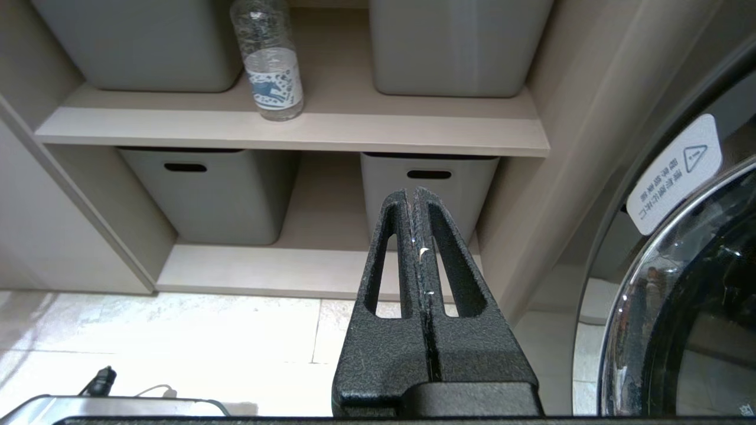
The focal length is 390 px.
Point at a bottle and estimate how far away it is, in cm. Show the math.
Pixel: (261, 21)
Edges: (244, 63), (295, 54)
Size in the image = √((295 - 244)² + (63 - 54)²) = 52 px
Physical size ≈ 6.7 cm
Distance from the camera = focal length · physical size / size in the image = 390 · 6.7 / 52 = 50.2 cm
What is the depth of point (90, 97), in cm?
59.8
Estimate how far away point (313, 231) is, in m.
0.951
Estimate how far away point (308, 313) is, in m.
0.850
